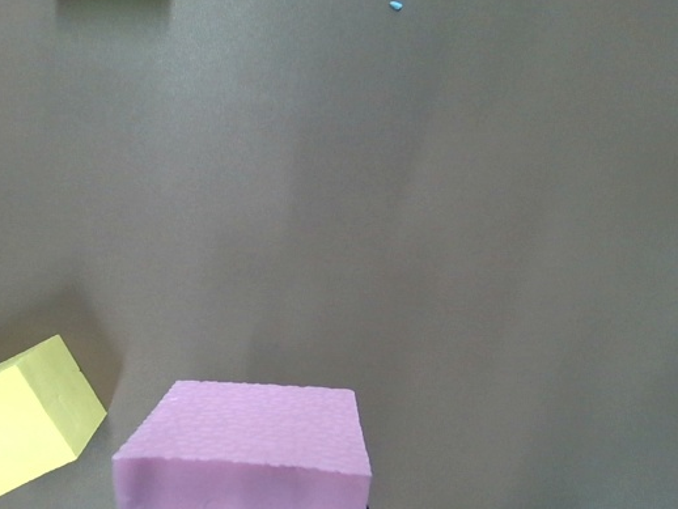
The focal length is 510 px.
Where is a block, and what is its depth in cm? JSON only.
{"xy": [244, 479], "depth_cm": 11.4}
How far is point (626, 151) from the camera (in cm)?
31.2
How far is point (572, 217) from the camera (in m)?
0.320
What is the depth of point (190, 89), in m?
0.292
